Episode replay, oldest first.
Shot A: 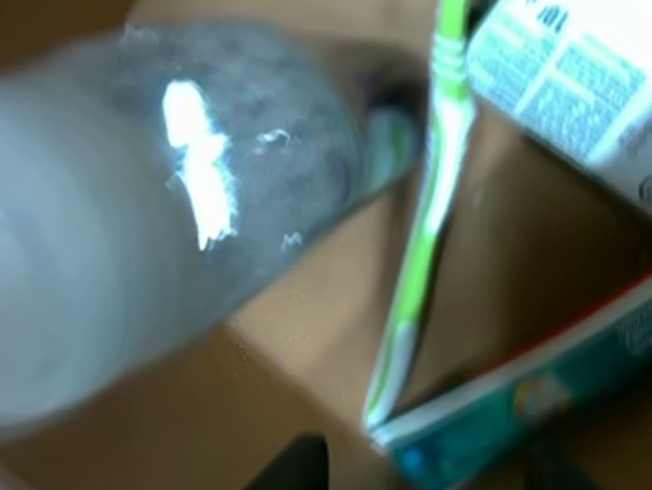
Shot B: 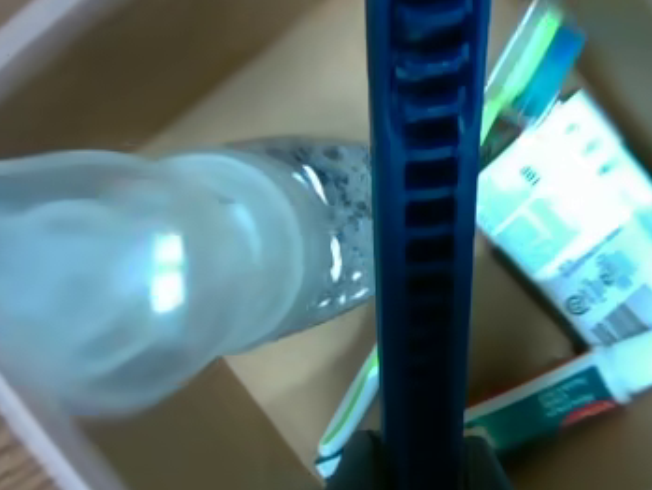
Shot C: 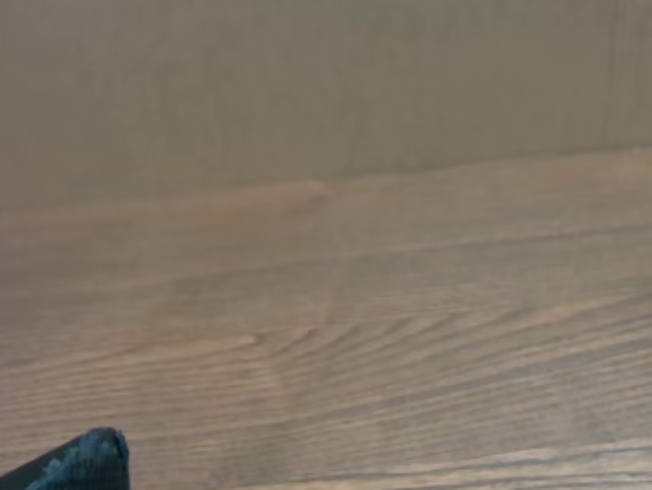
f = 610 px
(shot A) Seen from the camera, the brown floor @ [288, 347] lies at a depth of 0.212 m.
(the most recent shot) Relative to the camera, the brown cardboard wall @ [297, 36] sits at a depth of 0.549 m.
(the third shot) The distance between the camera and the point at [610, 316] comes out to 0.360 m.
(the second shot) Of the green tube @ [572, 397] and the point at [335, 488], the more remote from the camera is the green tube @ [572, 397].
